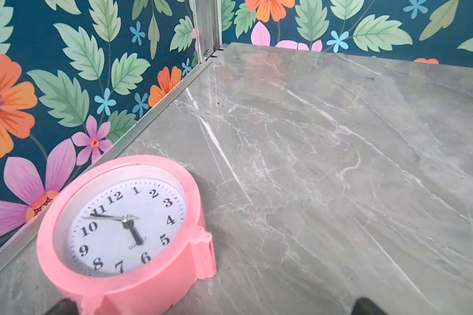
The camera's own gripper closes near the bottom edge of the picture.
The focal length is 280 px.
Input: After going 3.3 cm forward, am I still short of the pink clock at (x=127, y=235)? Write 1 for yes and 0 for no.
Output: 1
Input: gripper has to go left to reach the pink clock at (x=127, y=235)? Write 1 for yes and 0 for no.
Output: 1
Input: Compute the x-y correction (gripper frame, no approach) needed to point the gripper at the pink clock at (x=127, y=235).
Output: left by 5.9 cm and down by 3.6 cm
